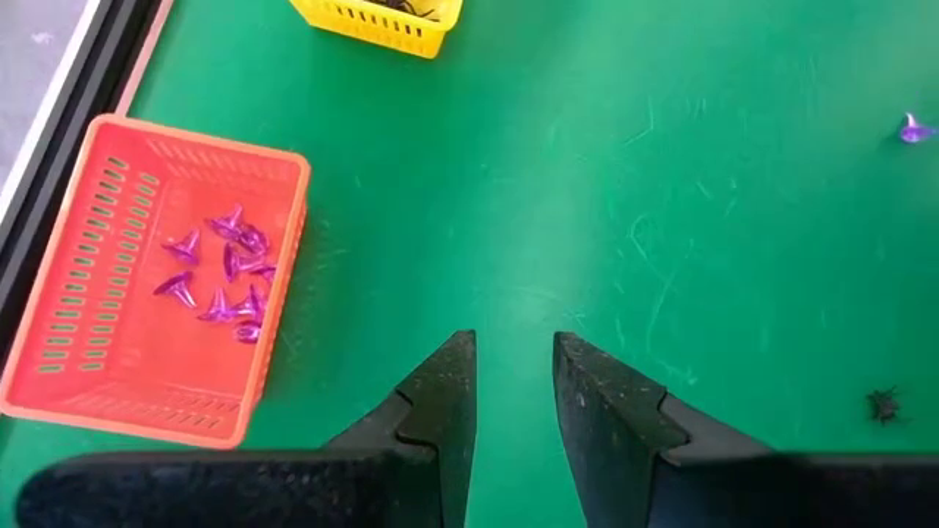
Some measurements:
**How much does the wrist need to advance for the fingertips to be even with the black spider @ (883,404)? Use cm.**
18.1 cm

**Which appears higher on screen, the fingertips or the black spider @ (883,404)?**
the fingertips

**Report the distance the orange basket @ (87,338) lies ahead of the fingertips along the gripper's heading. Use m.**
0.132 m

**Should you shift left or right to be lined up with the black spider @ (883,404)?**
right

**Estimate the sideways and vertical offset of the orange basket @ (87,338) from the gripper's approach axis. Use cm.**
left: 22.3 cm; down: 6.8 cm

